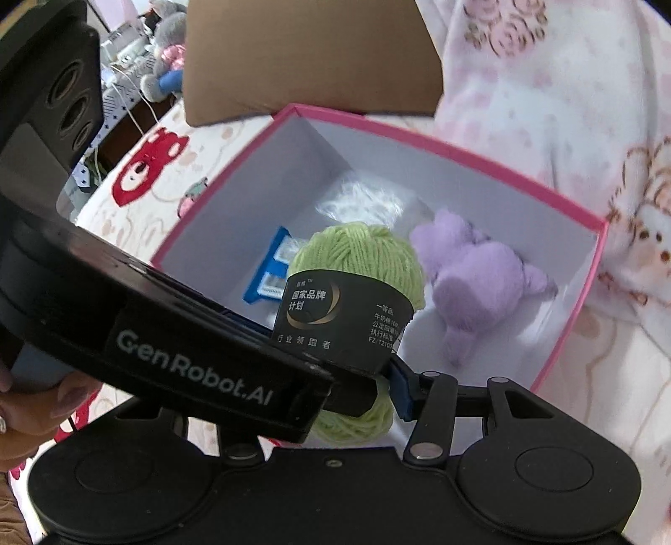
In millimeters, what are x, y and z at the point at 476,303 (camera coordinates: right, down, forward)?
(102, 9, 207)

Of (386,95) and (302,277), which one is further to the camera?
(386,95)

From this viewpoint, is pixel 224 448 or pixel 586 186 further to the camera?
pixel 586 186

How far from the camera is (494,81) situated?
17.2cm

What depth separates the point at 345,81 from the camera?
32.1 cm

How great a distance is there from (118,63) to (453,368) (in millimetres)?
1618

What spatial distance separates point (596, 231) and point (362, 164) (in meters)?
0.21

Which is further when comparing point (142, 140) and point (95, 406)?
point (142, 140)

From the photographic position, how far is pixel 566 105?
0.448 ft

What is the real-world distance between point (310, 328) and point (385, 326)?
0.03 m

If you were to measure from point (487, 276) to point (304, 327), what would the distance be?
0.15 metres

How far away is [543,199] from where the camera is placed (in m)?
0.15

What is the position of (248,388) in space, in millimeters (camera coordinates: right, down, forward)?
(-18, 21, 63)

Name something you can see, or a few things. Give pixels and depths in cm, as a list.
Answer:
- purple plush toy (482, 276): 21.0 cm
- bed (159, 197): 49.4 cm

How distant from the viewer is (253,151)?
0.873 ft

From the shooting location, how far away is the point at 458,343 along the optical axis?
0.700 ft

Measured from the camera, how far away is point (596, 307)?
7.39 inches

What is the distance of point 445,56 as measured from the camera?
192mm
